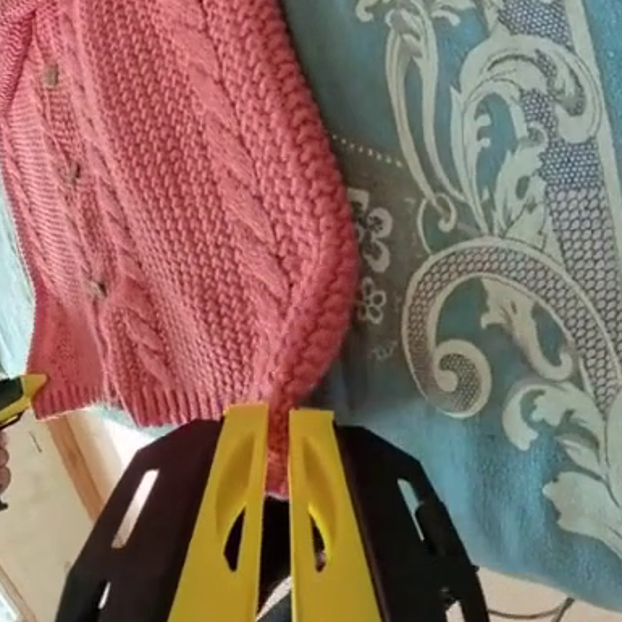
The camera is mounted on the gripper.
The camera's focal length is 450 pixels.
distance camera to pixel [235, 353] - 26.4 cm
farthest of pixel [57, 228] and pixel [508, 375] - pixel [57, 228]
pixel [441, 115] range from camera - 16.5 cm
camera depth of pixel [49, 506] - 288.1 cm
